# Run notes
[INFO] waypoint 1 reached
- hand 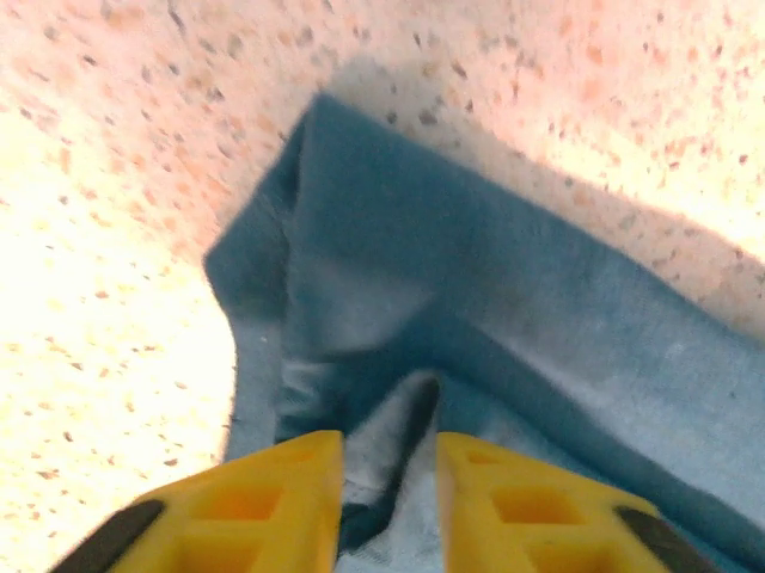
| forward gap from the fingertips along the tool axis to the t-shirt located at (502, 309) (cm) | 2.5 |
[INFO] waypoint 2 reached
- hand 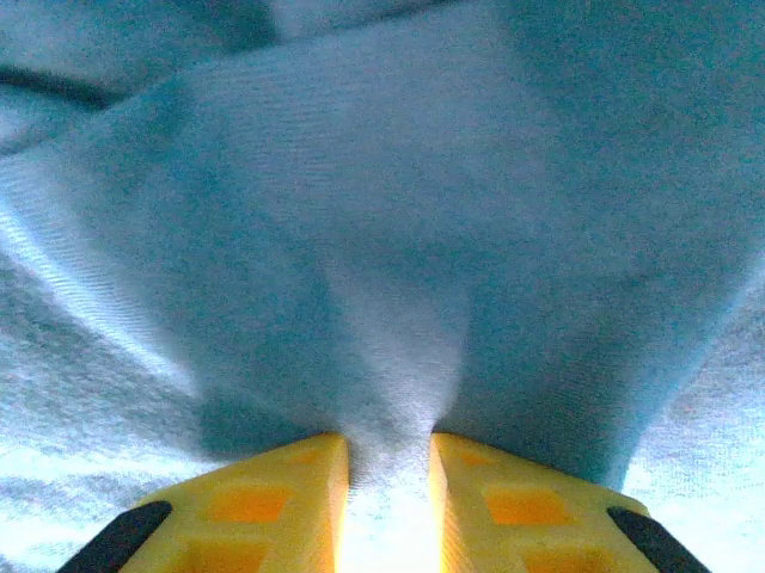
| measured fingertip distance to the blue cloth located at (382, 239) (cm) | 4.7 |
